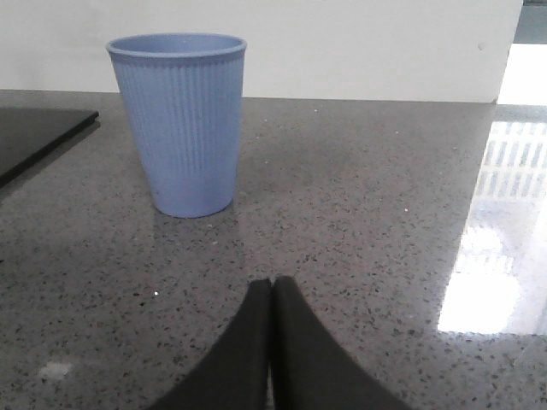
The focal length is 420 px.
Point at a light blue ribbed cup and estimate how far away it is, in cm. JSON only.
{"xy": [179, 119], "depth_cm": 23.6}
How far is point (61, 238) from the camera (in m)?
0.259
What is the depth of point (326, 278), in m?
0.231
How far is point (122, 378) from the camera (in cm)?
17.2
